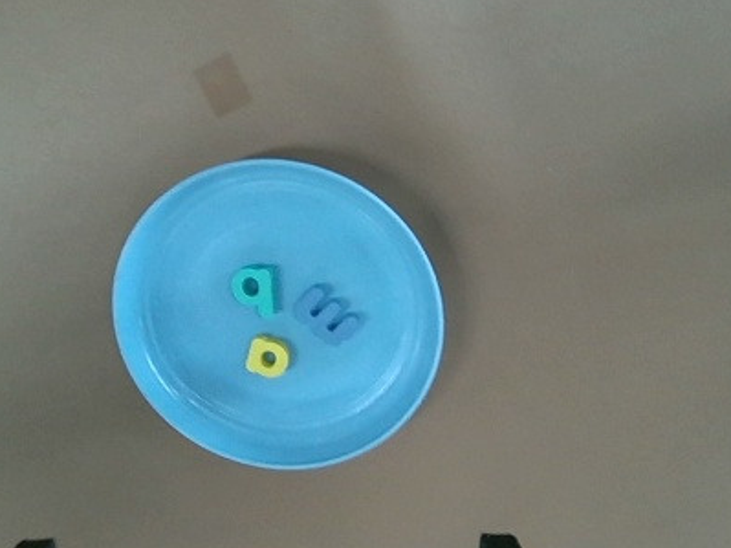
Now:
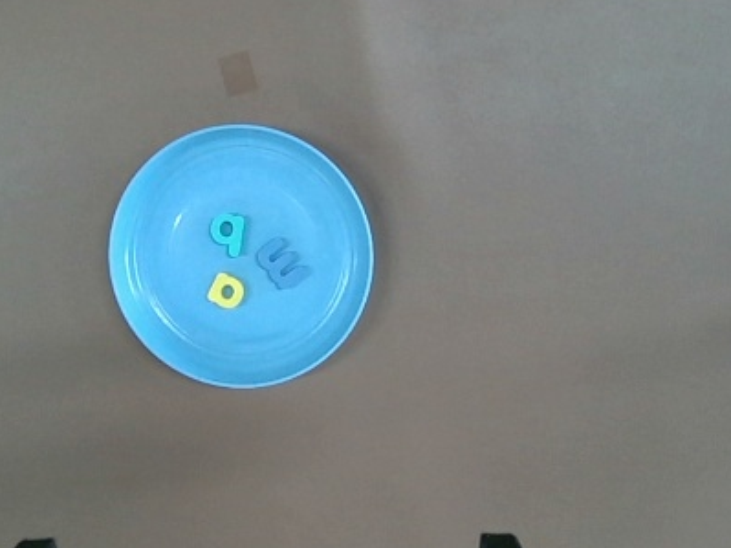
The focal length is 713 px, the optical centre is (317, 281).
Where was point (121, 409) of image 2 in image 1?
[175, 493]
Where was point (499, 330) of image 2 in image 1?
[622, 358]
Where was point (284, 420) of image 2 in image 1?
[363, 488]
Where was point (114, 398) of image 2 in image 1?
[164, 483]
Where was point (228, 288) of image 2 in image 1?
[268, 355]
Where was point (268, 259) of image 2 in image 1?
[309, 313]
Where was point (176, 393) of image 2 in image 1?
[232, 471]
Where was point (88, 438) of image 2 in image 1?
[147, 526]
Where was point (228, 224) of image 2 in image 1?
[252, 281]
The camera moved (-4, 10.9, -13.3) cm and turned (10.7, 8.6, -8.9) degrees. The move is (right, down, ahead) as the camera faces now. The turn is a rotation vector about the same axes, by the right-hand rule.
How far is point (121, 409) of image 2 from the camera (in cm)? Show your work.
Match in image 1: (175, 493)
Lens distortion: small
With the camera's turn undone = (175, 493) rotated by (-10.7, -8.6, 8.9) degrees = (-3, 625)
Disparity in y = 625 − 409 = 216 px
Pixels from centre = 625 − 281 = 344 px
Depth = (focal length × move down − pixels from centre × move ahead) / disparity = (713 × 10.9 − 344 × (-13.3)) / 216 = (7771.7 − (-4575.2)) / 216 = 12346.9 / 216 = 57.2 cm
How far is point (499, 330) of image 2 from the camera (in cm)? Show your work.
Match in image 1: (622, 358)
Lens distortion: small
With the camera's turn undone = (622, 358) rotated by (-10.7, -8.6, 8.9) degrees = (487, 528)
Disparity in y = 528 − 330 = 198 px
Pixels from centre = 528 − 281 = 247 px
Depth = (focal length × move down − pixels from centre × move ahead) / disparity = (713 × 10.9 − 247 × (-13.3)) / 198 = (7771.7 − (-3285.1)) / 198 = 11056.8 / 198 = 55.8 cm
